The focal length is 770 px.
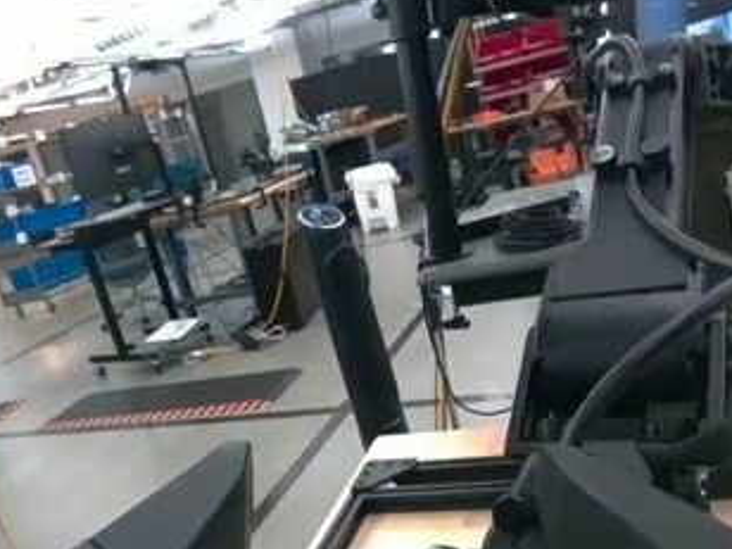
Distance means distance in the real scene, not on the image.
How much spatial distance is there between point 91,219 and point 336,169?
7.628ft

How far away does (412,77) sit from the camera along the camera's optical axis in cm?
112.5

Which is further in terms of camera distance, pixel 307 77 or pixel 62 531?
pixel 307 77

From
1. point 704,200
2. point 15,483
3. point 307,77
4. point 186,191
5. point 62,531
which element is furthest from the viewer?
point 307,77

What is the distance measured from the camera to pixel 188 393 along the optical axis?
4.00 meters

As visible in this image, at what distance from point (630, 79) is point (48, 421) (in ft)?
13.89

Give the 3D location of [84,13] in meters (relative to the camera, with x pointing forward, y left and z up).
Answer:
(5.619, 2.039, 1.881)

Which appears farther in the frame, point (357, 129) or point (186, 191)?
point (357, 129)

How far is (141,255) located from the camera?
16.685 feet

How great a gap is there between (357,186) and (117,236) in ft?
7.06

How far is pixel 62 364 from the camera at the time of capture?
5.07m

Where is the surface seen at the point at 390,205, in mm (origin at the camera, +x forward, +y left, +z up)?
(6053, -185, 522)

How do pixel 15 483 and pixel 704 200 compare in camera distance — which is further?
pixel 15 483

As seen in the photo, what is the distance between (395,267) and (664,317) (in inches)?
193.94

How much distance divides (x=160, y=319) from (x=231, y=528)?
5.33 metres

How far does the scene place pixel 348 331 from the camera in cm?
210.2

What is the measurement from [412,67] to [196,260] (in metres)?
4.61

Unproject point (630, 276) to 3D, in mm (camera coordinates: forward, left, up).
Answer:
(318, -107, -2)

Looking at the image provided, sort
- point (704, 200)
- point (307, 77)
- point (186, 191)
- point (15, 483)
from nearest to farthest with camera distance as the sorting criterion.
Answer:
point (704, 200)
point (15, 483)
point (186, 191)
point (307, 77)

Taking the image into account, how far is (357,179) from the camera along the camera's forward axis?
6.04 meters

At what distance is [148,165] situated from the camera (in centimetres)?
457.5

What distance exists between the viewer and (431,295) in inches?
46.79

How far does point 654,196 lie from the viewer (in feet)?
1.16
